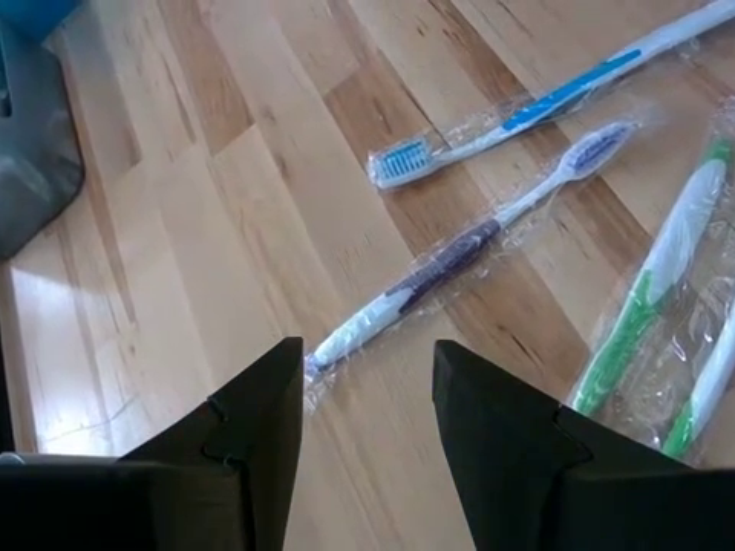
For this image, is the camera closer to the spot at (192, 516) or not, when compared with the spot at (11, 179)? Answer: Yes
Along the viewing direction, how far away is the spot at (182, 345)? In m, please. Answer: About 0.297 meters
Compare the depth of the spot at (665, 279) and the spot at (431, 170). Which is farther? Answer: The spot at (431, 170)
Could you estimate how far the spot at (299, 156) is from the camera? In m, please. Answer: About 0.294 meters
